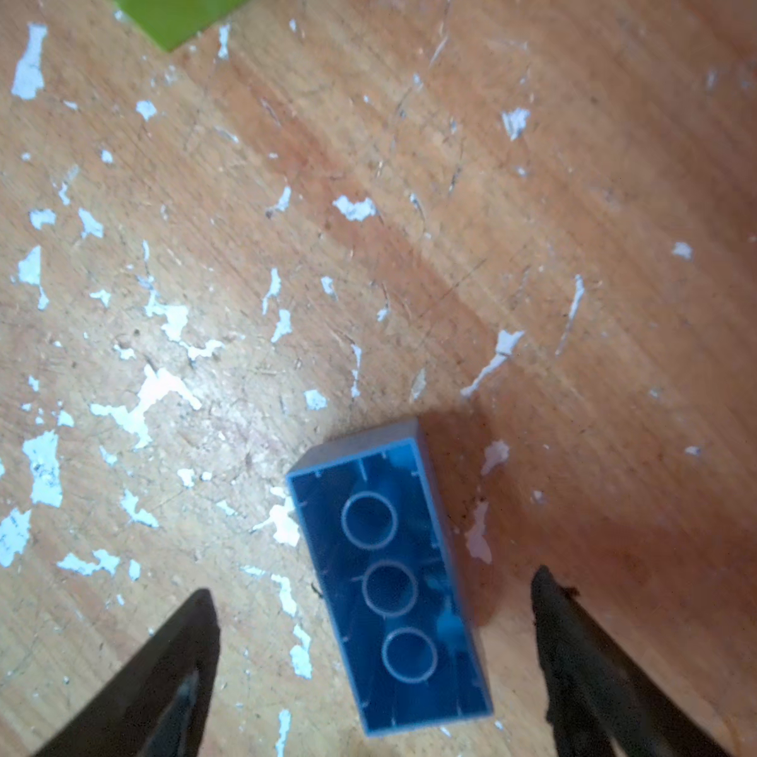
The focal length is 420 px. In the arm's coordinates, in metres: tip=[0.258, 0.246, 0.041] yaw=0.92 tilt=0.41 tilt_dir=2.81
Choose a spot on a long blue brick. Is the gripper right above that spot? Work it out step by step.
Long blue brick: pixel (392, 589)
Spot straight below the gripper: (378, 609)
Error right in the image ~ 0.003 m
Error up in the image ~ 0.003 m
Image right, in the arm's axes = (cos(yaw), sin(yaw)) = (cos(0.92), sin(0.92)) = (0.606, 0.796)
Image up, in the arm's axes = (-sin(yaw), cos(yaw)) = (-0.796, 0.606)
Move = error right * image right + error up * image up = 0.003 * (0.606, 0.796) + 0.003 * (-0.796, 0.606) = (-0.001, 0.004) m
Goal = tip + move = (0.258, 0.246) + (-0.001, 0.004) = (0.257, 0.250) m
Distance to move = sqrt((-0.001)**2 + 0.004**2) = 0.004 m
Lined up (within 0.02 m)? 0.004 < 0.02, so yes
